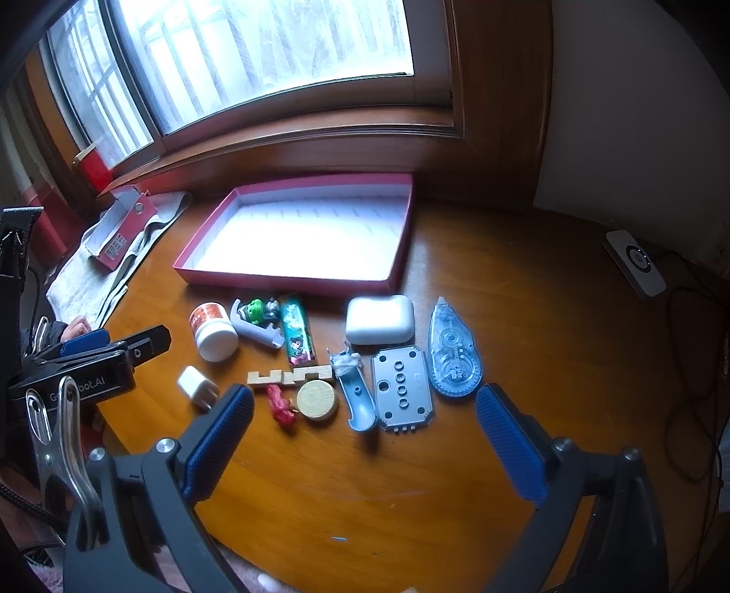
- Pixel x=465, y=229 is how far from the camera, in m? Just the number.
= 0.288
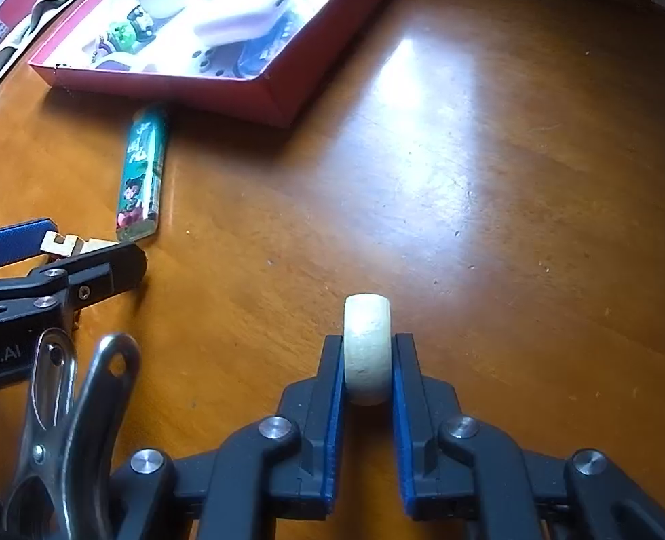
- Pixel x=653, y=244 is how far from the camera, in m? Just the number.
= 0.117
